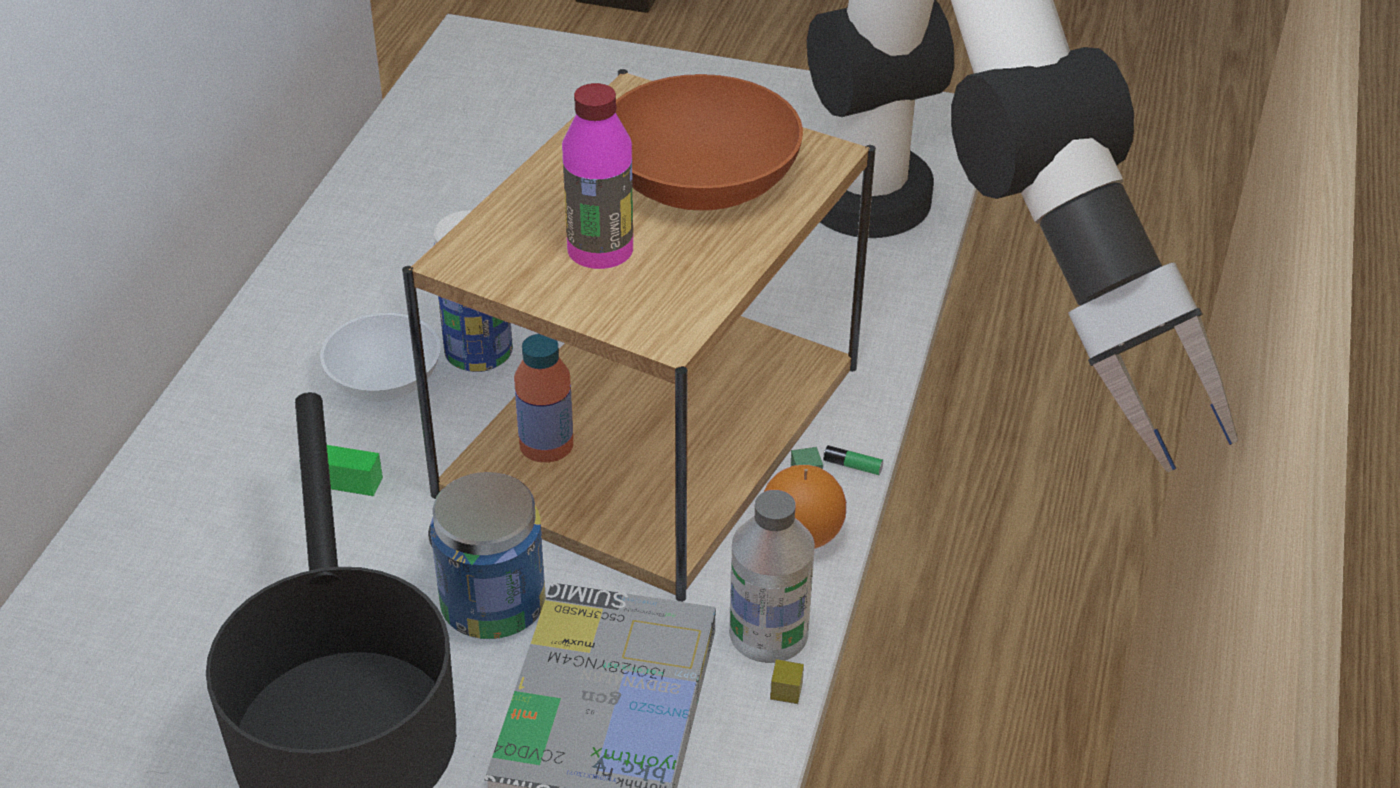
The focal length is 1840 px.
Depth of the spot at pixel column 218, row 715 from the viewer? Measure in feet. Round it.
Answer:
4 feet.
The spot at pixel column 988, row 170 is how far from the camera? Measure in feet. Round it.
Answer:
5 feet.
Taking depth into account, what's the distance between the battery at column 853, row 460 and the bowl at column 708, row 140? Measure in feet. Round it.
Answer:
1 foot.
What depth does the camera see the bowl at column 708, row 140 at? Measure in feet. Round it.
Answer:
5 feet.
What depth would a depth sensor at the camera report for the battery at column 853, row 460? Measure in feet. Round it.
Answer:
5 feet.
